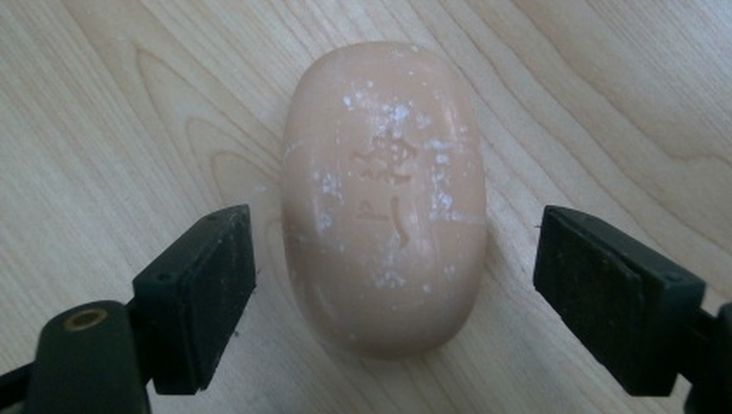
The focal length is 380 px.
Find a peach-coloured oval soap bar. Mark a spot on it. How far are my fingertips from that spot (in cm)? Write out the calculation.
Where the fingertips would meet: pixel (394, 235), depth ≈ 11.2 cm
Peach-coloured oval soap bar: pixel (385, 194), depth ≈ 9.7 cm
Ahead = object depth - fingertip depth = 9.7 - 11.2 = -1.5 cm
Right of the fingertips ≈ -0.4 cm
Down from the fingertips ≈ -1.2 cm
Straight-line distance = √(ahead² + right² + down²) = √((-1.5)² + (-0.4)² + (-1.2)²) = 2.0 cm
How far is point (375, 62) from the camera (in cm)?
10.3
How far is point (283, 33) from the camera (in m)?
0.129
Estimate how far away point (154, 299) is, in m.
0.064
